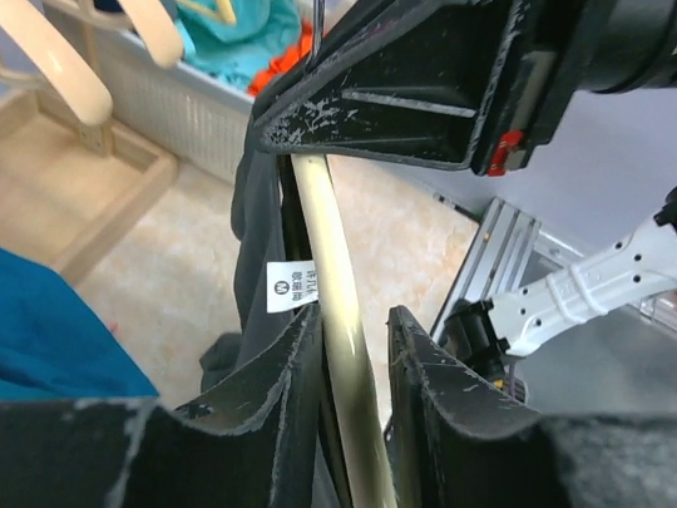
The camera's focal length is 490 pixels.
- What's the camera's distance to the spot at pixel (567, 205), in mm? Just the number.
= 778
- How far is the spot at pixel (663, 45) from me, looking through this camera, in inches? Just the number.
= 6.3
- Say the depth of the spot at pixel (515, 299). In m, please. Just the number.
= 0.510
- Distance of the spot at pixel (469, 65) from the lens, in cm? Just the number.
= 16.6
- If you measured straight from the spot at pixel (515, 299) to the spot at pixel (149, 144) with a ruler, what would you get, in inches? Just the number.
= 20.2
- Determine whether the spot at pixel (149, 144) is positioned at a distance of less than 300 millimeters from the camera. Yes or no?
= no
